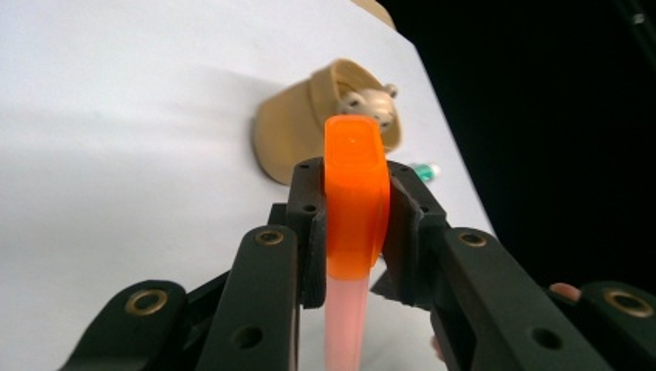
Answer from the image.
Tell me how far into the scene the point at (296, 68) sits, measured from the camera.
32.0 centimeters or so.

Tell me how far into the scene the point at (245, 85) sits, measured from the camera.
26.0 centimeters or so.

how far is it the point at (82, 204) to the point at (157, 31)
Around 12.8 centimeters, point to point.

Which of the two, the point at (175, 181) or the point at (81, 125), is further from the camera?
Probably the point at (175, 181).

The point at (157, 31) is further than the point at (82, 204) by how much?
Roughly 6.6 centimeters.

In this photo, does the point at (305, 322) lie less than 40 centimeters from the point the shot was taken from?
Yes

